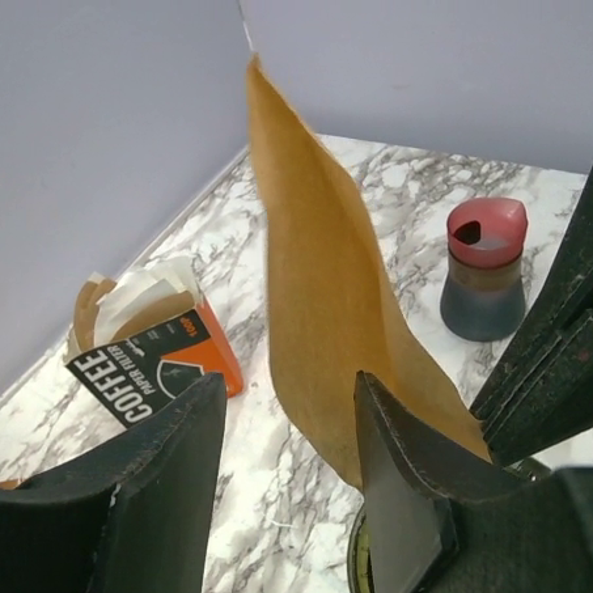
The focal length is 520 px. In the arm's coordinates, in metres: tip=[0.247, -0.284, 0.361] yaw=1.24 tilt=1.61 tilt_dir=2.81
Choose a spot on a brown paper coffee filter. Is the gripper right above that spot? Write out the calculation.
Brown paper coffee filter: at (339, 300)
Spot straight below the gripper: (358, 543)
Error right in the image ≈ 0.018 m (measured in the arm's xy plane; from this camera angle, the point appears left of the landing spot)
Error up in the image ≈ 0.012 m
Image right, in the arm's axes = (cos(yaw), sin(yaw)) = (cos(1.24), sin(1.24)) = (0.325, 0.946)
Image up, in the arm's axes = (-sin(yaw), cos(yaw)) = (-0.946, 0.325)
Move = error right × image right + error up × image up = 0.018 × (0.325, 0.946) + 0.012 × (-0.946, 0.325) = (-0.006, 0.021) m
Target = tip + move = (0.247, -0.284) + (-0.006, 0.021) = (0.241, -0.263) m
Distance to move = √((-0.006)² + 0.021²) = 0.022 m
Lined up (within 0.02 m)? 0.022 ≥ 0.02, so no
